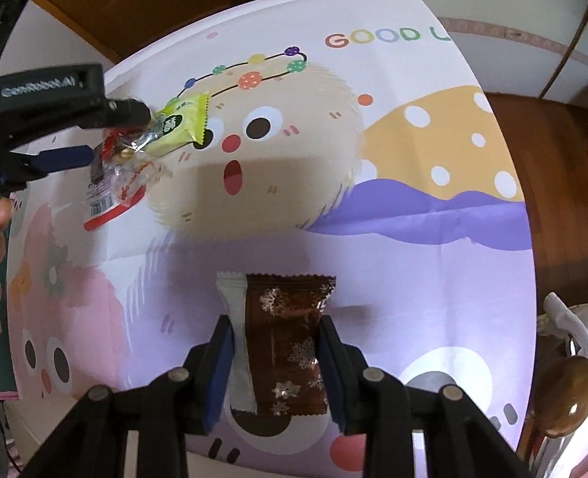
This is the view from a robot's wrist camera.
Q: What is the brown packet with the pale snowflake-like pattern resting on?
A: It is resting on the surface printed with colourful cartoon characters.
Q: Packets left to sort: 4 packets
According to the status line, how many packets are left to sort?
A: There are 4 packets left to sort.
Q: i need the depth for the brown snowflake-print packet at (289, 346)
Use m. Use a full sentence.
A: Along the camera's viewing axis, the brown snowflake-print packet at (289, 346) is 0.111 meters out.
Q: ok so the spot at pixel (144, 453) and the point at (240, 338), which one is further away from the camera in this shot
Use a full sentence.
A: Of the spot at pixel (144, 453) and the point at (240, 338), the more distant from the viewpoint is the point at (240, 338).
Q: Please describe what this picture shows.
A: A black gripper is positioned around a small brown and white packet on a colourful cartoon-printed surface, with other wrappers and a second black gripper at the upper left.
